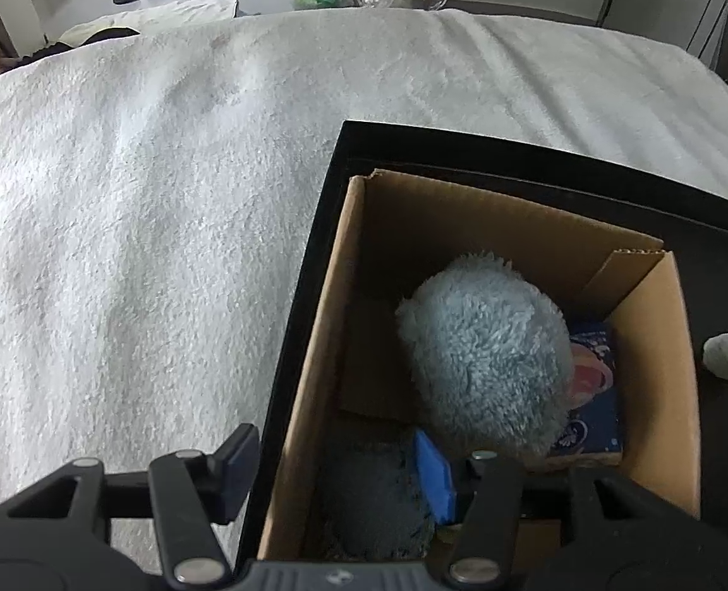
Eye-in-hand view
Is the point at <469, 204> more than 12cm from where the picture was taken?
Yes.
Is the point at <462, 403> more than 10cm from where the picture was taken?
Yes.
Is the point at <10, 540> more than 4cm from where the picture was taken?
Yes.
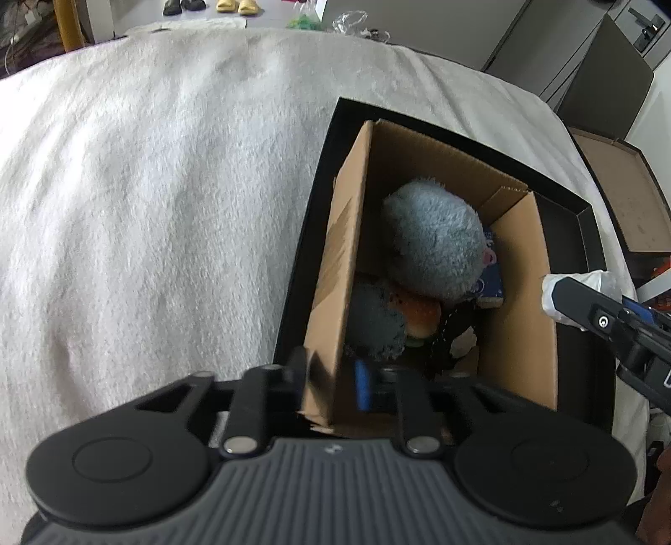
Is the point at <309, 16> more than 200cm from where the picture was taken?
No.
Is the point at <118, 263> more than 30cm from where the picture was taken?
No.
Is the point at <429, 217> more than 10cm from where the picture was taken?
Yes.
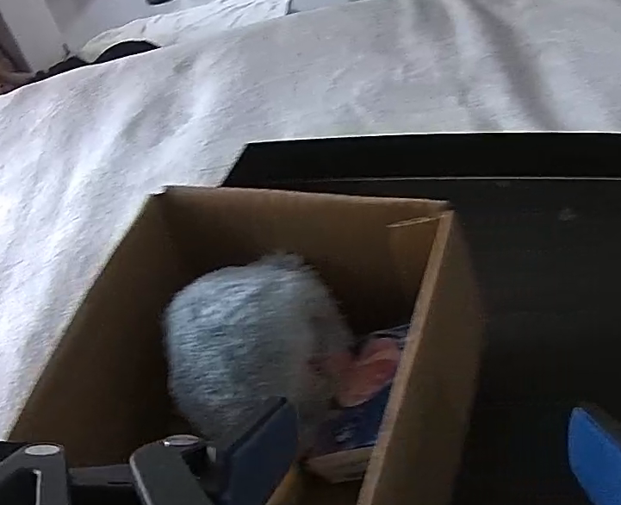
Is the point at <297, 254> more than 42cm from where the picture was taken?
No.
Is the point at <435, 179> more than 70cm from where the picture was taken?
No.
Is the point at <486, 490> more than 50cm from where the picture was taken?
No.
